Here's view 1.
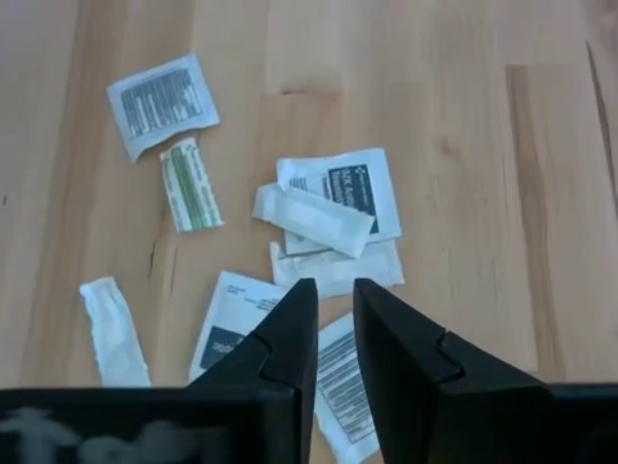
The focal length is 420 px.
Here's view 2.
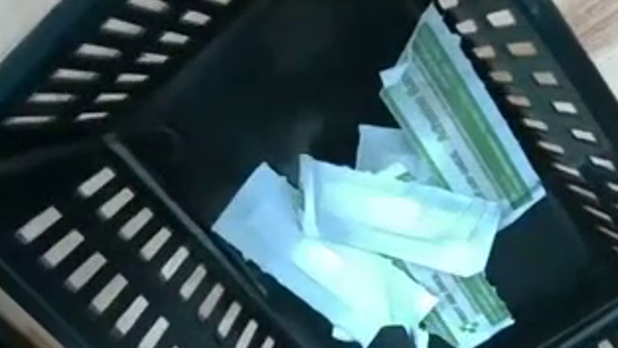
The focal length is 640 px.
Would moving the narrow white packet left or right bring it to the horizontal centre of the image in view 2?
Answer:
Left.
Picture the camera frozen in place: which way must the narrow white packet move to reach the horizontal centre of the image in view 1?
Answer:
Right.
